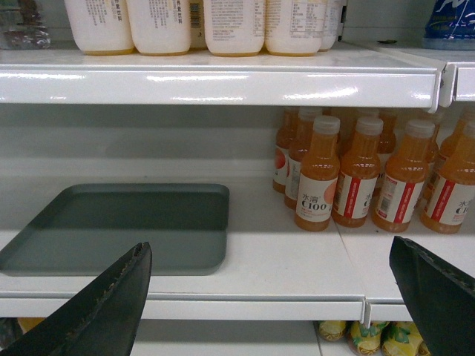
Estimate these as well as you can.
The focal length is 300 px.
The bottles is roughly 6.3 centimetres across.
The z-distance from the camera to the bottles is 48.1 centimetres.
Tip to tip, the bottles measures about 19.6 centimetres.
